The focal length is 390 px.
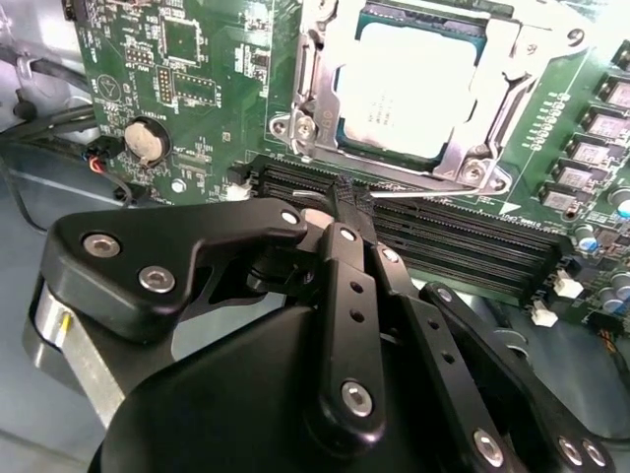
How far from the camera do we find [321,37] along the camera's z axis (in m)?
0.138

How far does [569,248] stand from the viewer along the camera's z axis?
16.0 cm

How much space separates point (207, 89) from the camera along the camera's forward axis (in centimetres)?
16.8

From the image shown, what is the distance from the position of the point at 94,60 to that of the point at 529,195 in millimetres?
197

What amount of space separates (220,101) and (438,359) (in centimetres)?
13.9

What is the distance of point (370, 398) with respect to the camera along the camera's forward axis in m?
0.064

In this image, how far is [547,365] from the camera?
6.80 inches

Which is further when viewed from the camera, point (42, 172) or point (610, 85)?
point (42, 172)

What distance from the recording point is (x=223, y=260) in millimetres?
96

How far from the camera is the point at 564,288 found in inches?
6.21

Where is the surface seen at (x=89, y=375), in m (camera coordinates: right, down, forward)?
(-0.039, 0.024, 0.067)

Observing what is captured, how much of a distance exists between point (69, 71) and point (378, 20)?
0.164 m

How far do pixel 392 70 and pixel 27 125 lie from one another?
20.3 cm

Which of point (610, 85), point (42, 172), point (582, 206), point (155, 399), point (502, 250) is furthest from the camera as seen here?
point (42, 172)

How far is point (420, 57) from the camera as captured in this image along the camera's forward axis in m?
0.131

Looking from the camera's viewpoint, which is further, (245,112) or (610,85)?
(245,112)

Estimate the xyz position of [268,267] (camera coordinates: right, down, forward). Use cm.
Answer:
(-1.2, 0.9, 10.8)

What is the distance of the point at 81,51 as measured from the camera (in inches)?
6.81

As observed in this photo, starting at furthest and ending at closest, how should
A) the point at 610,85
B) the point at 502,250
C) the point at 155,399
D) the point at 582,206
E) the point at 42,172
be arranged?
the point at 42,172 > the point at 502,250 > the point at 582,206 > the point at 610,85 > the point at 155,399

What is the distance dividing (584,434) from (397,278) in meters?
0.055

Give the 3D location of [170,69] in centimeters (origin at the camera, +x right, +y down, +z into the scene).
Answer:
(-6.1, -7.1, 16.7)

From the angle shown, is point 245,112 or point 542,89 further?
point 245,112
